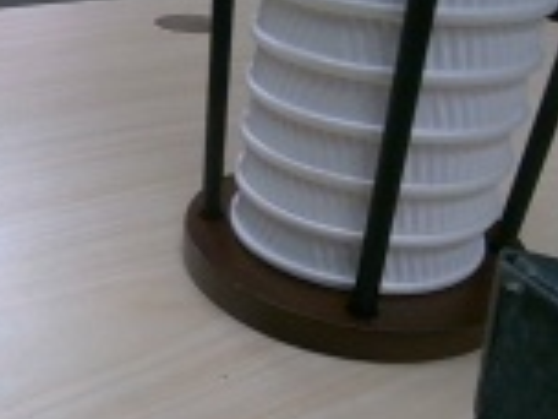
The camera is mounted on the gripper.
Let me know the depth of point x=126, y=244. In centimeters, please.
That's 26 centimeters.
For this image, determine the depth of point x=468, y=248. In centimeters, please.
The depth is 24 centimeters.
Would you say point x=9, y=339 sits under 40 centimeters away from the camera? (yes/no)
yes
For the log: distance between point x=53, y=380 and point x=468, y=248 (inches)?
About 5 inches apart.
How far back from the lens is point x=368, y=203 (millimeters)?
It's about 220 millimeters away.
